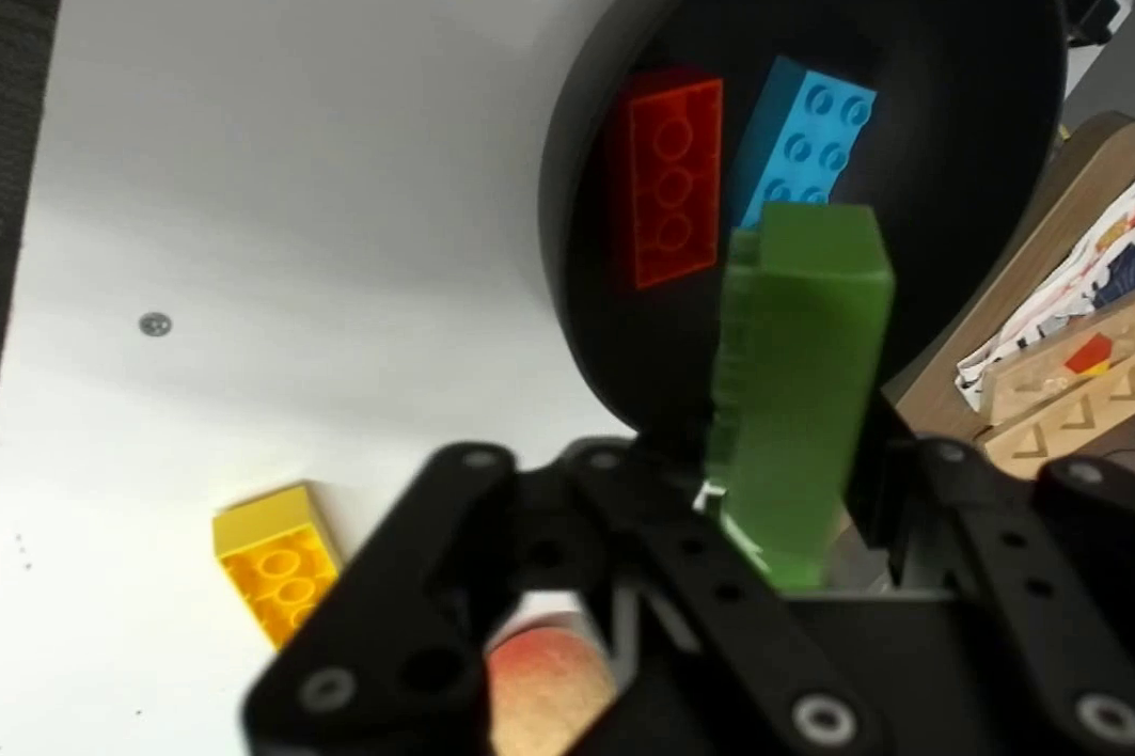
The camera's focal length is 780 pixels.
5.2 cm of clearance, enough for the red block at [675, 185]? yes
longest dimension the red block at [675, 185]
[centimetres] 6.4
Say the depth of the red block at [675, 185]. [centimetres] 23.7
